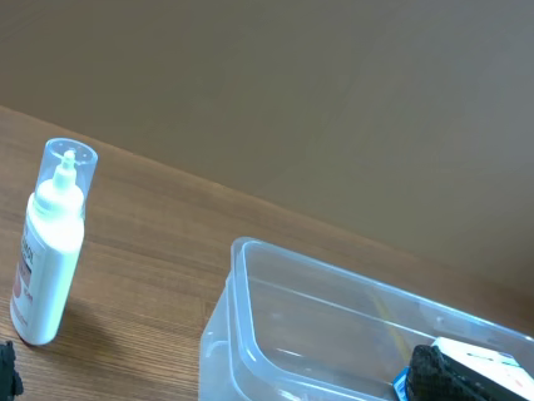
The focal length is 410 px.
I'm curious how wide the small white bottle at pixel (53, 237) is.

1.3 inches

